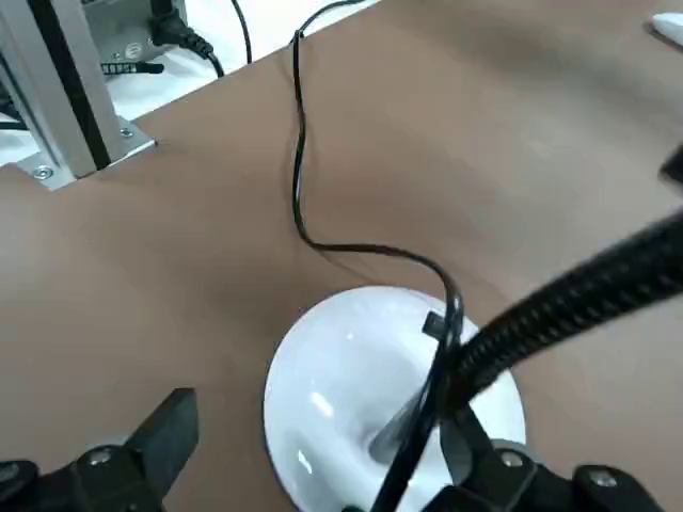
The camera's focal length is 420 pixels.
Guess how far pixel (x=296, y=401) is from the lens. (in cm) 21.1 cm
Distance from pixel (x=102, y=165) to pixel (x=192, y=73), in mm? 152 mm
